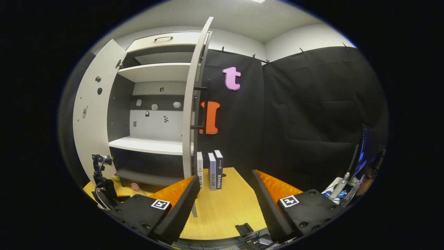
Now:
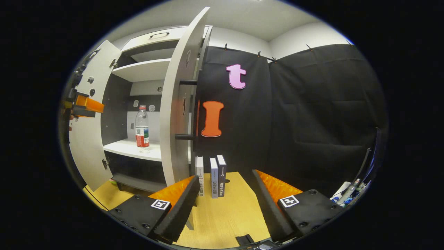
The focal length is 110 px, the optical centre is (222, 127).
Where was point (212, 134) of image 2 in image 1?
[209, 131]
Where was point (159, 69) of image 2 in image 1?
[163, 71]
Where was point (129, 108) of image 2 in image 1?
[132, 107]
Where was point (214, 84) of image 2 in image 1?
[212, 85]
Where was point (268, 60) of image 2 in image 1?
[262, 62]
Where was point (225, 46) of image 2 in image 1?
[222, 49]
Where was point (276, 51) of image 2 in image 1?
[270, 53]
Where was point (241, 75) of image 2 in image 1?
[236, 77]
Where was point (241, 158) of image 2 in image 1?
[236, 153]
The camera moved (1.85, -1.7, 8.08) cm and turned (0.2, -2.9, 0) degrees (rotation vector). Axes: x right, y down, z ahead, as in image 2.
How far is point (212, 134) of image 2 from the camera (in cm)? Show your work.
Same point in image 1: (209, 131)
Lens distortion: small
Without the rotation = (209, 131) rotated by (-0.2, 2.9, 0) degrees = (215, 131)
Shift in x = 215 − 212 = 3 px, too small to triangulate
Depth ≈ 91.0 cm
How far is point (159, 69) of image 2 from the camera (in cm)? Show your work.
Same point in image 1: (163, 71)
Lens distortion: too large to triangulate
Depth ≈ 45.3 cm
